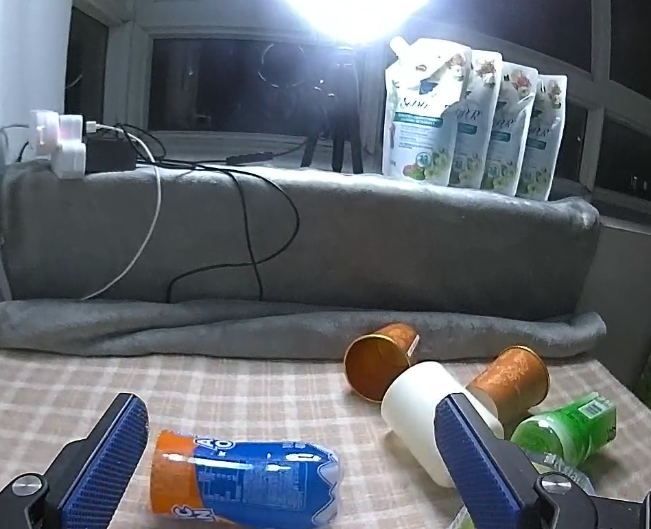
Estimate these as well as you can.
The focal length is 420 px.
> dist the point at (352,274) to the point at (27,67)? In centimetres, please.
A string stretched from the point at (352,274) to the point at (27,67) would measure 57.1 centimeters.
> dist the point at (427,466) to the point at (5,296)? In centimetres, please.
A string stretched from the point at (427,466) to the point at (5,296) would measure 51.4 centimeters.
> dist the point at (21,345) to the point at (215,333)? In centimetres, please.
A string stretched from the point at (21,345) to the point at (215,333) would measure 23.0 centimeters.
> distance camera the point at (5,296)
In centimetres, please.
The range from the camera to the point at (5,296) is 42.2 centimeters.
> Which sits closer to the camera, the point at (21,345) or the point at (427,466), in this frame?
Of the point at (427,466) and the point at (21,345), the one nearer the lens is the point at (427,466).
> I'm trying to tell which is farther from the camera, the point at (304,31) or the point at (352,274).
Of the point at (304,31) and the point at (352,274), the one sitting further away is the point at (304,31).
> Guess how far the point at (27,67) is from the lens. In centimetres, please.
The estimated depth of the point at (27,67) from the camera is 47.2 centimeters.
